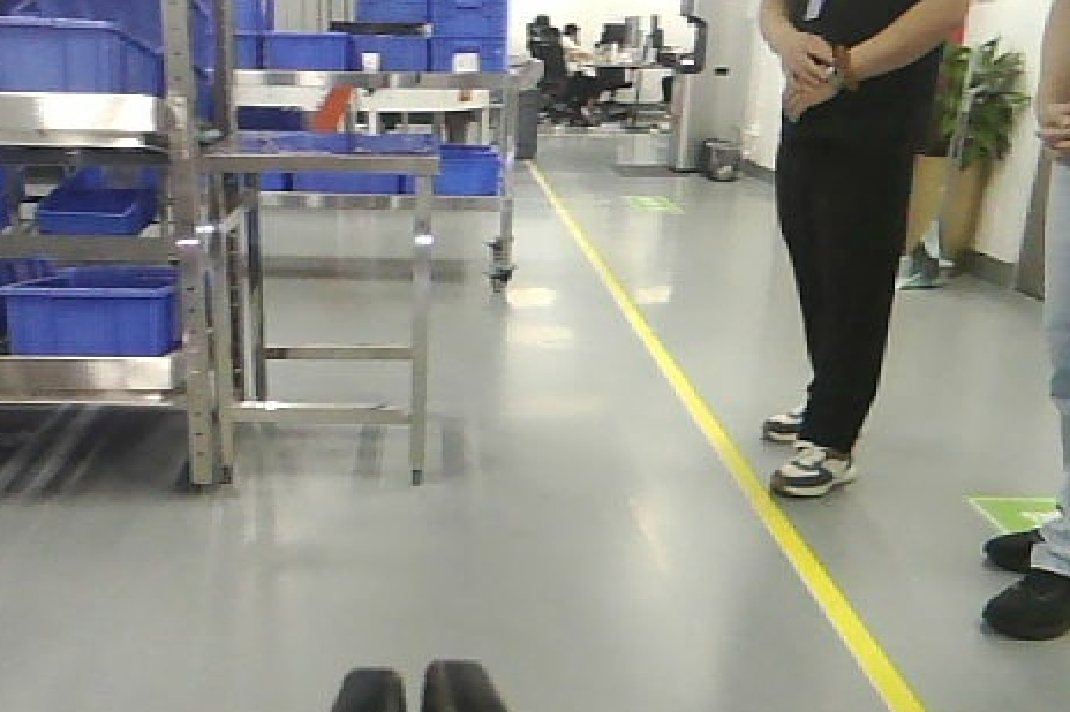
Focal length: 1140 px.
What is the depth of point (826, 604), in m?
2.195
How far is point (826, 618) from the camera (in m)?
2.143
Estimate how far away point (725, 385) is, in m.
3.545
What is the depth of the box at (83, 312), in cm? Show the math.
Real size ≈ 34.6 cm
Edge pixels: (8, 312), (176, 312)
Size in pixels = 176 - 8 = 168 px
Distance from the camera = focal length * real size / size in pixels = 1140 * 34.6 / 168 = 234.8 cm
